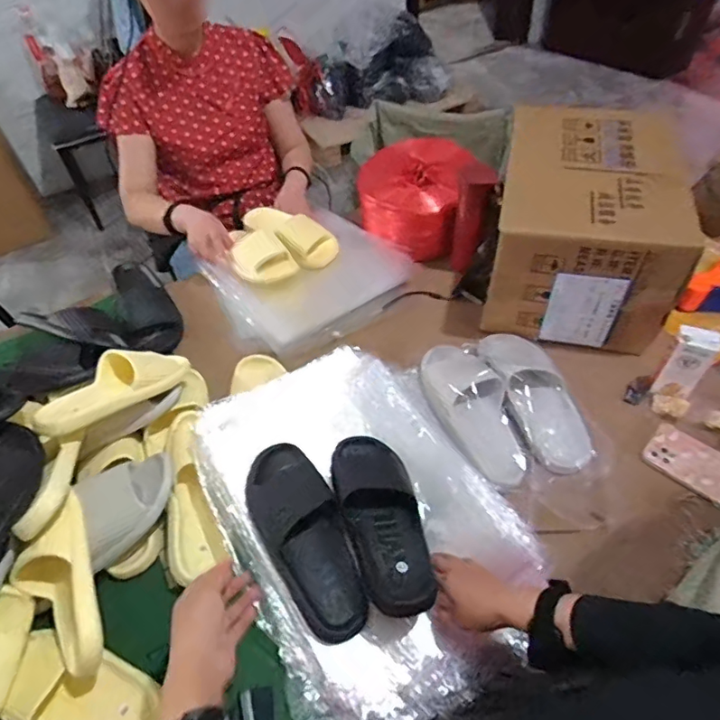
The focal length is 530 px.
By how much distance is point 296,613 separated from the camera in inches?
25.72

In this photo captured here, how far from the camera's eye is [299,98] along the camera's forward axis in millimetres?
2169

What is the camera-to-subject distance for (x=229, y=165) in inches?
48.26

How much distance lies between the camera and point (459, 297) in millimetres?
1003

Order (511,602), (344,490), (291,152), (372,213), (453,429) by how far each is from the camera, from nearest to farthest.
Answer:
(511,602)
(344,490)
(453,429)
(372,213)
(291,152)

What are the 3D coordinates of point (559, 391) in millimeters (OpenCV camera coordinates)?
(303, 48, 804)

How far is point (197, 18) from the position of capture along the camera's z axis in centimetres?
104.4

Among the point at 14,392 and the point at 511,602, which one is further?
the point at 14,392

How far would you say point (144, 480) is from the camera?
74.8 centimetres

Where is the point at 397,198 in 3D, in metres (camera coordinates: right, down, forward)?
(0.073, -0.321, 1.046)

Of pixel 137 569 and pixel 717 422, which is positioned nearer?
pixel 137 569

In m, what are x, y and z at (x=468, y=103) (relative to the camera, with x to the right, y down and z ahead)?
(0.482, -1.142, 2.342)

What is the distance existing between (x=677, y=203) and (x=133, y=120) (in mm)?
1054

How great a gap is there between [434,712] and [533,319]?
0.591 meters

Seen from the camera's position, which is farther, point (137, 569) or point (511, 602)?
point (137, 569)

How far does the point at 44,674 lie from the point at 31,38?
201.4 cm

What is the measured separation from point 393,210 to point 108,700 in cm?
88.0

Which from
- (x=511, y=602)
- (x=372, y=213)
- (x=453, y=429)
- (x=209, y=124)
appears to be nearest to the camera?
(x=511, y=602)

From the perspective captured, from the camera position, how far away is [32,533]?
634mm

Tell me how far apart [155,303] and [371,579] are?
0.676 metres

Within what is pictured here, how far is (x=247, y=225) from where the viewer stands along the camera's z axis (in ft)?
3.665

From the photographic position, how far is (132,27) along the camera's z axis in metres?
1.803

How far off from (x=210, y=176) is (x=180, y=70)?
0.716 feet
